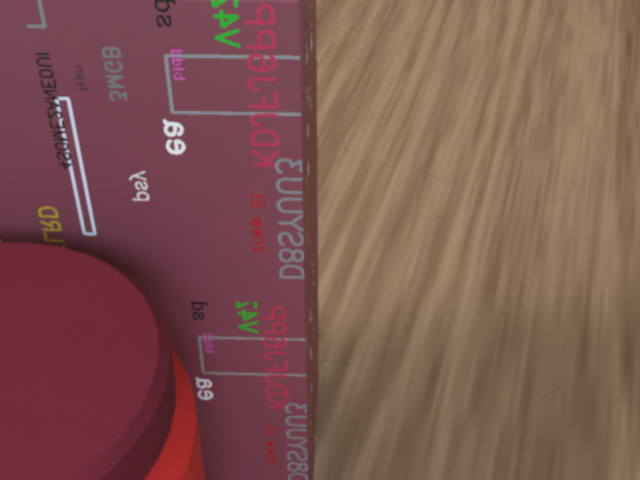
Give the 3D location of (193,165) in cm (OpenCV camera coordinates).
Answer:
(-2.7, -1.6, 19.9)

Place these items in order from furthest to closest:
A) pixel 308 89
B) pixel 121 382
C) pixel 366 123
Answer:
pixel 366 123
pixel 308 89
pixel 121 382

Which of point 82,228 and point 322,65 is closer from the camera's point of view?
point 82,228

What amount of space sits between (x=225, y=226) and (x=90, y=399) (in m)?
0.056

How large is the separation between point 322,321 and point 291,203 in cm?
17.6

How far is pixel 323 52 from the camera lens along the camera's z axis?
55.5cm

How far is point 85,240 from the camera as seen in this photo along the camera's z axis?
0.700 ft

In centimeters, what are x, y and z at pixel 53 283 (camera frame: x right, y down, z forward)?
(-5.5, 0.9, 19.2)

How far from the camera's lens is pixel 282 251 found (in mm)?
213

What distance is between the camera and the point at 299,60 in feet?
0.599

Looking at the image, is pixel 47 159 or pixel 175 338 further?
pixel 175 338

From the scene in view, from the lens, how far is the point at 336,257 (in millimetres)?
407

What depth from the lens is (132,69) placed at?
0.185 m

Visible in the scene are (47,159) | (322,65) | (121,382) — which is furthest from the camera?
(322,65)

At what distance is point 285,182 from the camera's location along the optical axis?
20.1 cm

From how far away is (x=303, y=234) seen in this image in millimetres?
210

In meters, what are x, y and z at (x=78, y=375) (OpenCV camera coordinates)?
(-0.044, 0.025, 0.172)

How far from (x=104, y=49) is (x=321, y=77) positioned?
0.356 meters

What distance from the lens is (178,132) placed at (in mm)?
194

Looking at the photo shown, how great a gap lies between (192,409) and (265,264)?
4.1 cm

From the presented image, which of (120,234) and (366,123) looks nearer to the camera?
(120,234)

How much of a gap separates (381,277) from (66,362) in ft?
0.769

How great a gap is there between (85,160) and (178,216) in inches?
0.93
